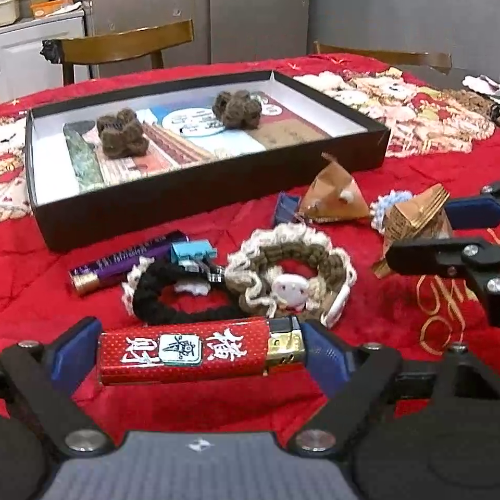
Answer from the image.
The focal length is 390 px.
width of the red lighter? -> around 2.2 cm
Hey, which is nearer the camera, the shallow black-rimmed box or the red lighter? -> the red lighter
